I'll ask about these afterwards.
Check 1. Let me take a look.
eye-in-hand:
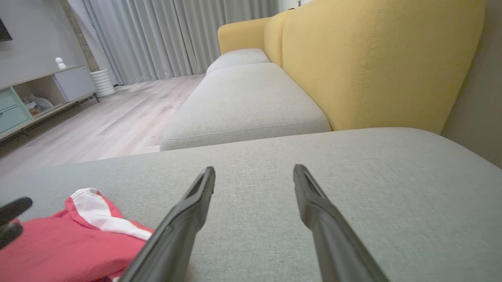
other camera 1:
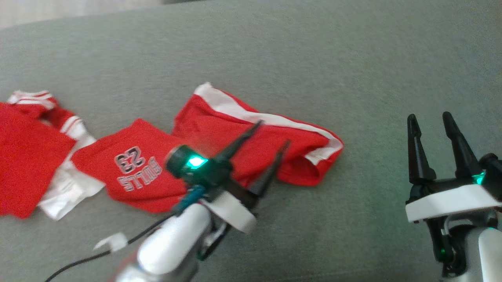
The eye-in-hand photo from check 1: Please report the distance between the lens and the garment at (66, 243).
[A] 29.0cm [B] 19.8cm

[B] 19.8cm

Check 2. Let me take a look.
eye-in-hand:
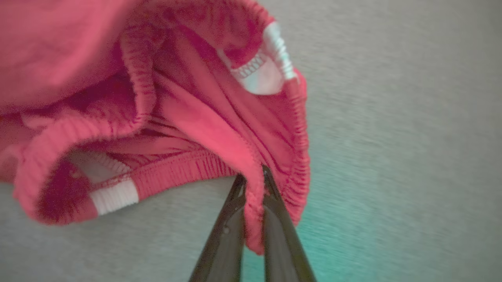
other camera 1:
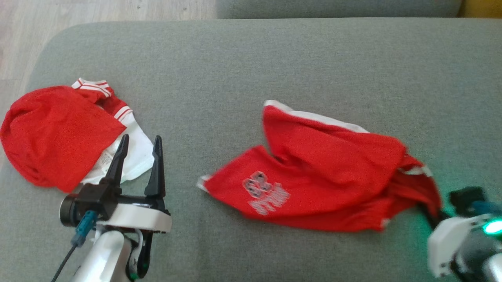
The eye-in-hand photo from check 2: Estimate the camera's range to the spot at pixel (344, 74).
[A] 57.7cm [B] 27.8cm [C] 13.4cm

[C] 13.4cm

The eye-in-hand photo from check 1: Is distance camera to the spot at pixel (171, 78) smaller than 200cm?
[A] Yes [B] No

[B] No

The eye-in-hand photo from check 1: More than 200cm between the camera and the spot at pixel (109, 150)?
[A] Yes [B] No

[B] No

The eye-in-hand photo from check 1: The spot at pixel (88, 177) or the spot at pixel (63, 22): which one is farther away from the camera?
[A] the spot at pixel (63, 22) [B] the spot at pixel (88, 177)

[A] the spot at pixel (63, 22)

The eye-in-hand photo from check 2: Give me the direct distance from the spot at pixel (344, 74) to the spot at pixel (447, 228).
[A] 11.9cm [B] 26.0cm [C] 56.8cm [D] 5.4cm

[A] 11.9cm

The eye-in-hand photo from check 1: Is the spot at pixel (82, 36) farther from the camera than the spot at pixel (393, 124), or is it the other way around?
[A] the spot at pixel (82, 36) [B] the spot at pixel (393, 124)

[A] the spot at pixel (82, 36)

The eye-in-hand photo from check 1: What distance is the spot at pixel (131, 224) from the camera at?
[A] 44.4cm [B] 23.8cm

[B] 23.8cm

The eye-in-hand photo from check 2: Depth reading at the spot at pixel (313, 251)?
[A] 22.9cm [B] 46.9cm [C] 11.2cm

[C] 11.2cm

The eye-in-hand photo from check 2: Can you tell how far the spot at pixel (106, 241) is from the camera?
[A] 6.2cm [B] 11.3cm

[B] 11.3cm

